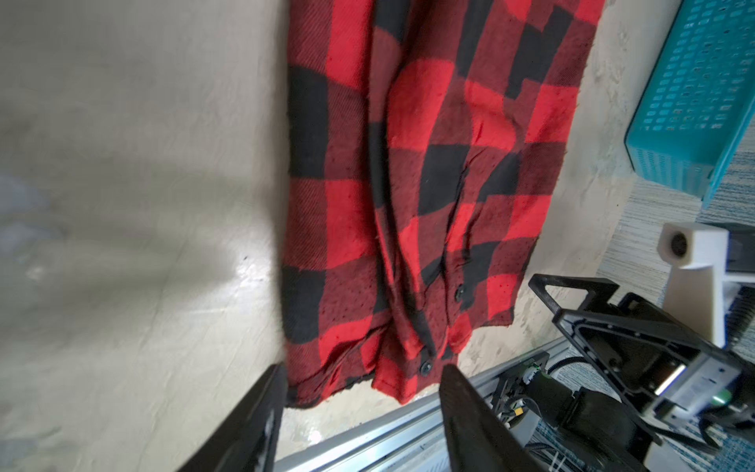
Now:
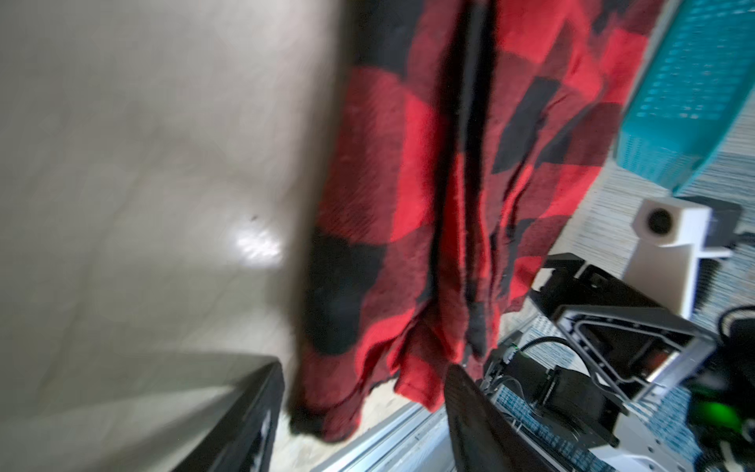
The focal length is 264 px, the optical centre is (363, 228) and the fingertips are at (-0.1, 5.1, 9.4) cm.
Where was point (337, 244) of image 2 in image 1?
[292, 271]
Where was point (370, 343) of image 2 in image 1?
[334, 340]
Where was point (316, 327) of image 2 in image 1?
[287, 325]
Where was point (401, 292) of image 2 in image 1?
[353, 303]
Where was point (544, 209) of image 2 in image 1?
[504, 233]
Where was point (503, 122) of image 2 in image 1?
[406, 186]
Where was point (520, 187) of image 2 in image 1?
[462, 219]
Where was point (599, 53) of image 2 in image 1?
[524, 108]
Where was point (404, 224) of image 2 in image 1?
[339, 257]
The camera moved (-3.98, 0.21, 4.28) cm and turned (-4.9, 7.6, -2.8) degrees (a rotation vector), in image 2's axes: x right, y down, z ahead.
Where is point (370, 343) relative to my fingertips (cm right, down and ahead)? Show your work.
Same point in image 1: (334, 340)
Lens distortion: small
Corrected for the turn = (334, 340) rotated by (4.9, -7.6, 2.8) degrees = (294, 314)
Parallax in x = 294 - 370 = -76 px
Pixels from centre = 294 - 363 = -69 px
Depth = (focal length * move right - pixels from centre * move ahead) / parallax = (264 * (-3.98) - (-69) * 4.28) / (-76) = (-1050.72 - (-295.32)) / (-76) = -755.4 / (-76) = 9.9 cm
Right of the camera ~ 0.3 cm
Down from the camera ~ 4.1 cm
Offset = (right, down, depth) - fingertips = (0.3, 4.1, 9.9) - (-0.1, 5.1, 9.4) = (0.4, -1.0, 0.5) cm
Would the fingertips close on that exact spot? maybe
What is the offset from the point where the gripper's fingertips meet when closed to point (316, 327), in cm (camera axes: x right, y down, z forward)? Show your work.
Same point in image 1: (287, 325)
Lens distortion: small
Corrected for the turn = (287, 325) rotated by (4.9, -7.6, 2.8) degrees = (246, 299)
Parallax in x = 246 - 316 = -70 px
Pixels from centre = 246 - 363 = -117 px
Depth = (focal length * move right - pixels from centre * move ahead) / parallax = (264 * (-3.98) - (-117) * 4.28) / (-70) = (-1050.72 - (-500.76)) / (-70) = -549.96 / (-70) = 7.9 cm
Right of the camera = (x - centre x) * depth / focal length = (316 - 363) * 7.9 / 264 = -1.4 cm
Down from the camera = (y - centre y) * depth / focal length = (327 - 228) * 7.9 / 264 = 3.0 cm
Offset = (right, down, depth) - fingertips = (-1.4, 3.0, 7.9) - (-0.1, 5.1, 9.4) = (-1.3, -2.1, -1.5) cm
Would the fingertips close on that exact spot? no
